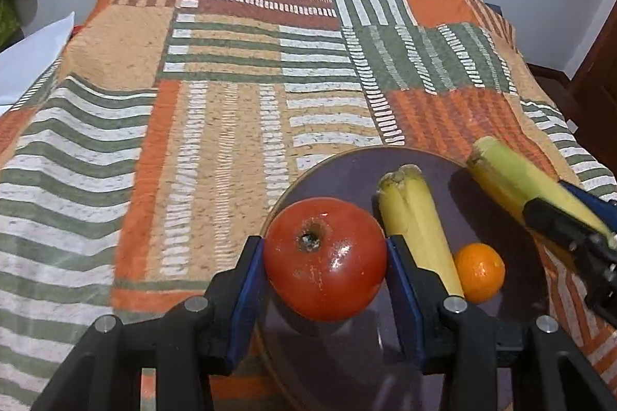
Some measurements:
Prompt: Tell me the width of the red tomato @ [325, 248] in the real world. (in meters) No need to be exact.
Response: 0.04 meters

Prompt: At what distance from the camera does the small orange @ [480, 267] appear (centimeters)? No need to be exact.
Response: 16 centimeters

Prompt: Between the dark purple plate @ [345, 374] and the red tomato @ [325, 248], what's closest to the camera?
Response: The red tomato

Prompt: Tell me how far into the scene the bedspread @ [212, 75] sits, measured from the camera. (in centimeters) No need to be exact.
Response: 28 centimeters

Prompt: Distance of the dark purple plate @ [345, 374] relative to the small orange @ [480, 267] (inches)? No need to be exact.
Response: 4 inches

